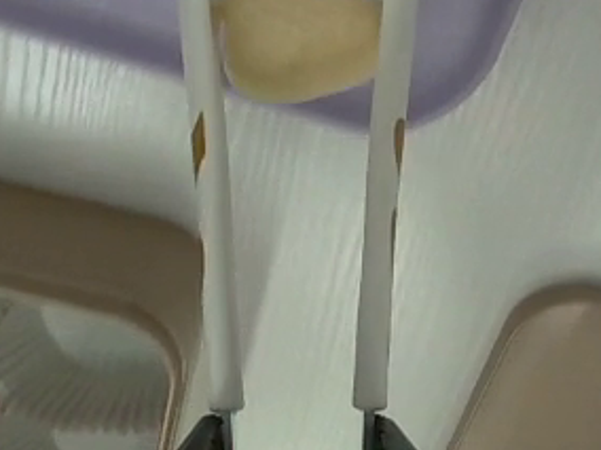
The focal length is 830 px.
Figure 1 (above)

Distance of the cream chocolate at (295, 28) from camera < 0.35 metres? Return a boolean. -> True
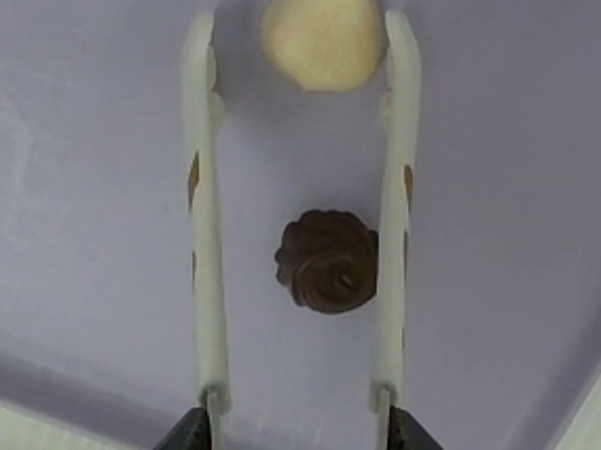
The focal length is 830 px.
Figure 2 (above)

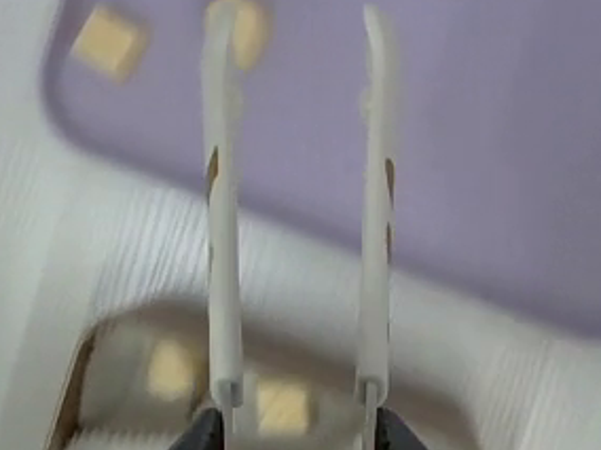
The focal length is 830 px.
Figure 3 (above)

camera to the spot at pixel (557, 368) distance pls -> That's 0.381 metres.
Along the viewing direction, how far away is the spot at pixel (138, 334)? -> Approximately 0.383 metres.
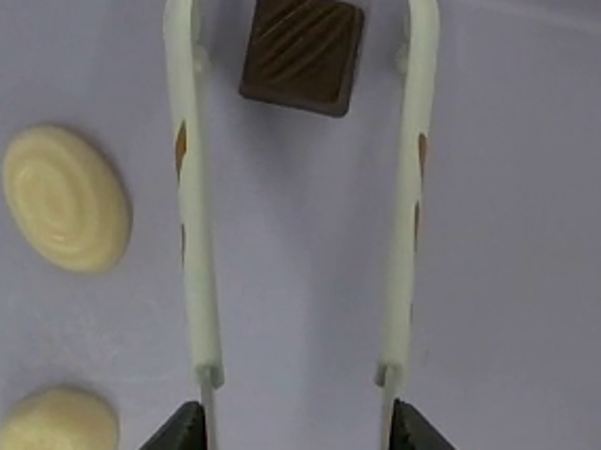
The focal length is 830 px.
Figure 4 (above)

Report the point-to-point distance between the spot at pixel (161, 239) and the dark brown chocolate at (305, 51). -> They're about 0.060 metres apart.
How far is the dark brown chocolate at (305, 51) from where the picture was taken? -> The depth is 0.197 metres.
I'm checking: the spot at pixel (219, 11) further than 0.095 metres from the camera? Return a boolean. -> True
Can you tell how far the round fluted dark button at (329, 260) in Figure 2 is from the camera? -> Roughly 0.212 metres.
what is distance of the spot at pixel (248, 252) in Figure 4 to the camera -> Depth: 0.215 metres.
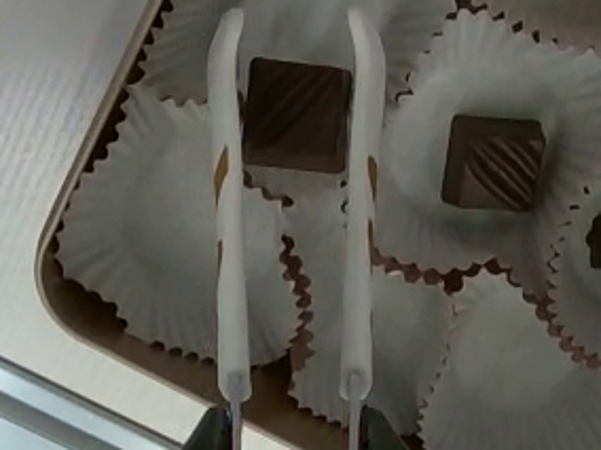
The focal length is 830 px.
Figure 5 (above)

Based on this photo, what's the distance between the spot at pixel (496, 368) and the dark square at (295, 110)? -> Close to 0.120 metres.
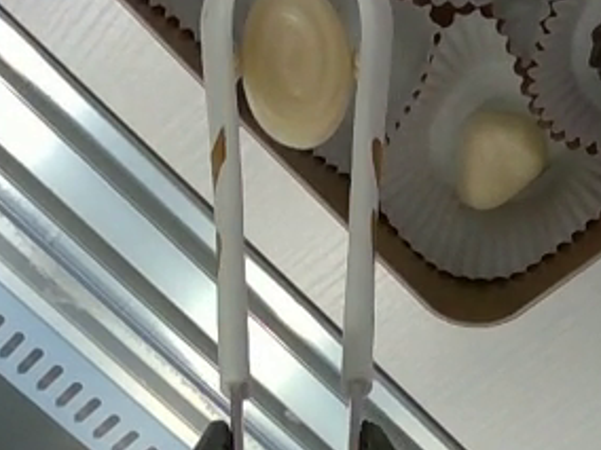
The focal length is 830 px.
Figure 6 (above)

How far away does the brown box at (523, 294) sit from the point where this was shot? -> Close to 0.250 metres.
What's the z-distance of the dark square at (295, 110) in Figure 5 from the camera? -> I'd say 0.189 metres.
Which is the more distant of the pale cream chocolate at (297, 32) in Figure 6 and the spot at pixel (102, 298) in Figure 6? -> The spot at pixel (102, 298) in Figure 6 is further away.
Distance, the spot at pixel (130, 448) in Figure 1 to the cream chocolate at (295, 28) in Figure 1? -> The distance is about 0.204 metres.
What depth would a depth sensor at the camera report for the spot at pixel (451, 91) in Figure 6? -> The spot at pixel (451, 91) in Figure 6 sits about 0.260 metres away.
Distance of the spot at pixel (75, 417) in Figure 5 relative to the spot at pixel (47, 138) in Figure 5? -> About 0.101 metres apart.
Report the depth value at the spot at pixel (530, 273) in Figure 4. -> I'd say 0.213 metres.
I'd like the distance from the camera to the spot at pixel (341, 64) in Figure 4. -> Roughly 0.198 metres from the viewpoint.
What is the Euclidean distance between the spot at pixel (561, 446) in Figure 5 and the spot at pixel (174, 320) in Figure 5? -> roughly 0.133 metres
